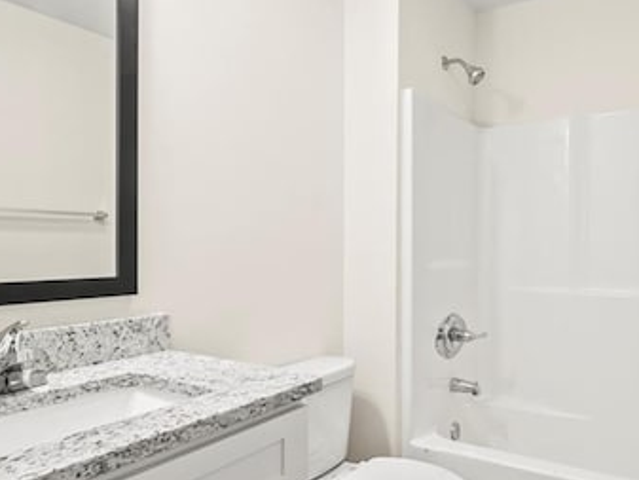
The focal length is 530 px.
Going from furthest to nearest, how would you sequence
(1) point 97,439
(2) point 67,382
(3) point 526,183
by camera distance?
(3) point 526,183, (2) point 67,382, (1) point 97,439

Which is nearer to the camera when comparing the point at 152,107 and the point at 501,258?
the point at 152,107

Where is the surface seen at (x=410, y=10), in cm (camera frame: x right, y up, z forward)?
(39, 94, 215)

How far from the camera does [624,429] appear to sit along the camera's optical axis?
2.18 m

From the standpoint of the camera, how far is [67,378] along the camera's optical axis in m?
1.26

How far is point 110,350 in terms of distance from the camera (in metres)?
1.41

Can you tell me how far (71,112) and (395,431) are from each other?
5.01ft

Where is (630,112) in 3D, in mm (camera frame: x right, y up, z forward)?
(1399, 572, 2206)

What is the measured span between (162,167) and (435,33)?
1412mm

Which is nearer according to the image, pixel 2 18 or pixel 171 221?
pixel 2 18

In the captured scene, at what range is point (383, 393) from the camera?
2080mm

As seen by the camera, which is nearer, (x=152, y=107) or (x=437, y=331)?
(x=152, y=107)

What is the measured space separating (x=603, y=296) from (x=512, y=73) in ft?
3.95

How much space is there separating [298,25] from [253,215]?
2.47 feet

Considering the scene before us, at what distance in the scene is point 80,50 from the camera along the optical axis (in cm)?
141

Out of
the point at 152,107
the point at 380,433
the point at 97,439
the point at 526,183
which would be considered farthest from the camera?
the point at 526,183

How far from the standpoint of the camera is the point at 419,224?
2118 mm

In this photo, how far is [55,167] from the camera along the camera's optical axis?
4.49 ft

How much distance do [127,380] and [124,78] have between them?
757 mm

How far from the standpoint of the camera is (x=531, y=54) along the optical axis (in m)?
2.55

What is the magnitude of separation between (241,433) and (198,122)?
988mm

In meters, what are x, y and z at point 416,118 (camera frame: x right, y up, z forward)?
(0.40, 0.48, 2.08)

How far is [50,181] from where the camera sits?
1.36 meters
